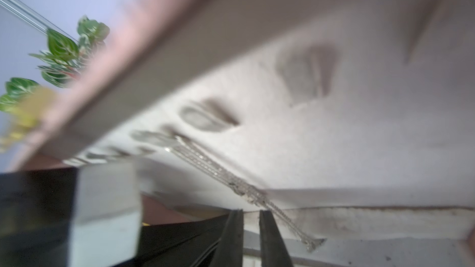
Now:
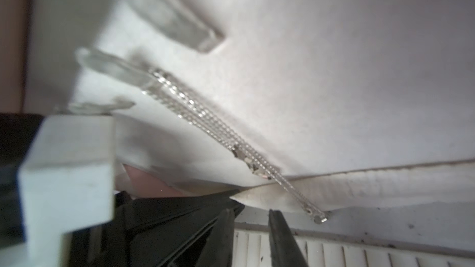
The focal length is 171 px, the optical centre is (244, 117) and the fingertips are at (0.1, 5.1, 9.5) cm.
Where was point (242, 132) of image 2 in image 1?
[245, 175]
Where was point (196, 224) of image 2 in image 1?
[199, 249]
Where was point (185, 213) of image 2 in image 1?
[187, 239]
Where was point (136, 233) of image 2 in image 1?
[144, 261]
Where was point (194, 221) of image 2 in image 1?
[197, 246]
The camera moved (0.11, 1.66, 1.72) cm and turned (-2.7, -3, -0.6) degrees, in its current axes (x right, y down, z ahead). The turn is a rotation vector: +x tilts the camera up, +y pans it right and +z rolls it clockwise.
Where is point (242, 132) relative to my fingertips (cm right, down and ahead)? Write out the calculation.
Same point in image 1: (245, 175)
Lens distortion: small, but non-square pixels can throw off triangulation
Estimated depth ≈ 8.3 cm
Right of the camera = (x - centre x) × depth / focal length = (242 - 244) × 8.3 / 171 = -0.1 cm
Down from the camera = (y - centre y) × depth / focal length = (132 - 117) × 8.3 / 171 = 0.7 cm
From the fingertips = (right, down, depth) - fingertips = (-0.1, 0.7, 8.3) - (0.1, 5.1, 9.5) = (-0.2, -4.4, -1.2) cm
Between the fingers? no
